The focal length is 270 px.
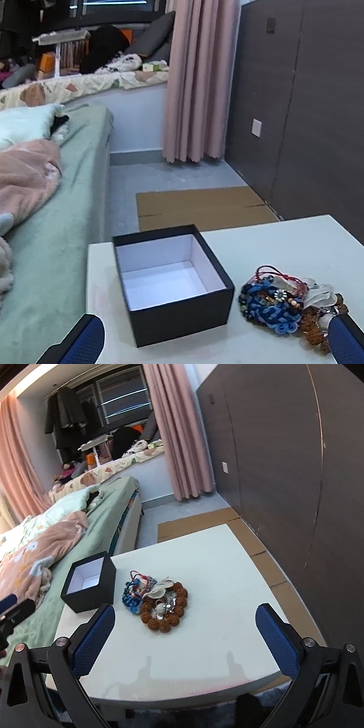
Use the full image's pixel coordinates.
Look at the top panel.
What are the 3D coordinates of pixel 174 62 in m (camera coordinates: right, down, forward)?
(-0.062, -0.738, 1.514)

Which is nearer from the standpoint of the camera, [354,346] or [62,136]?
[354,346]

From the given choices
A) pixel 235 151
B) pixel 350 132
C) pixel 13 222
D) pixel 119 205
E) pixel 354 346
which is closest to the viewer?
pixel 354 346

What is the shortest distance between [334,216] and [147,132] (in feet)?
4.349

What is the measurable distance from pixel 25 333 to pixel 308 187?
1.084m

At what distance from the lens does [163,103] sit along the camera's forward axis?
175.5 cm

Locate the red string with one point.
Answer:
[274, 271]

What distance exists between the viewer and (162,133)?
72.59 inches

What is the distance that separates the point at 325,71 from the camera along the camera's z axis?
879 mm

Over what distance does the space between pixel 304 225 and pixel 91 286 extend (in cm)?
36.4

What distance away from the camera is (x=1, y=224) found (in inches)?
13.45

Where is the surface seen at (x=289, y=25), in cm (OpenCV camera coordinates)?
(47.7, -79.6, 106.7)

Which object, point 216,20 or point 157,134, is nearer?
point 216,20

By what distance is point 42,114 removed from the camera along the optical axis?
0.834m

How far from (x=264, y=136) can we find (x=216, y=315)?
4.178ft

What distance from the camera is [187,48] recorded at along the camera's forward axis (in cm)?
147.8

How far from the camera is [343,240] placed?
39.0 cm

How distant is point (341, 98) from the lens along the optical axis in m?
0.815
